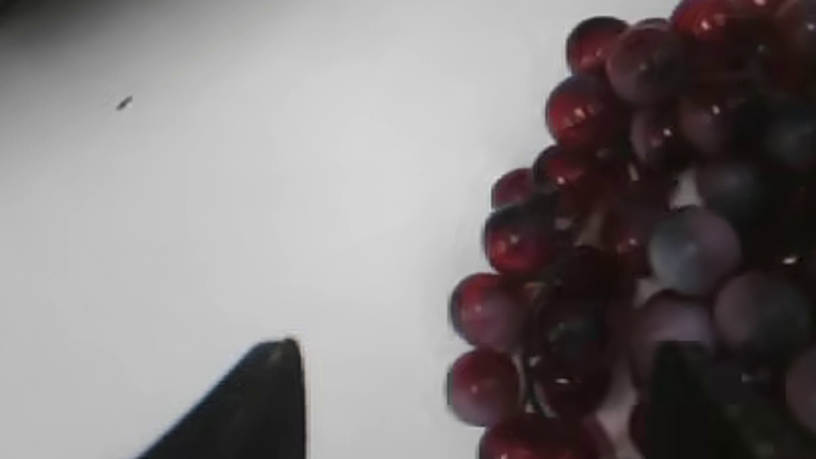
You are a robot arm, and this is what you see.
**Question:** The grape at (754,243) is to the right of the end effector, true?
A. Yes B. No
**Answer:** A

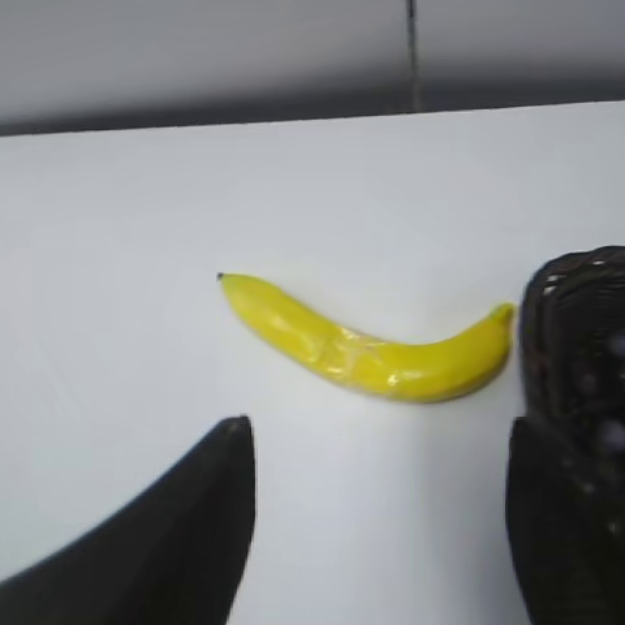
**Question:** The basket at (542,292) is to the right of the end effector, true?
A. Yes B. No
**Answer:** A

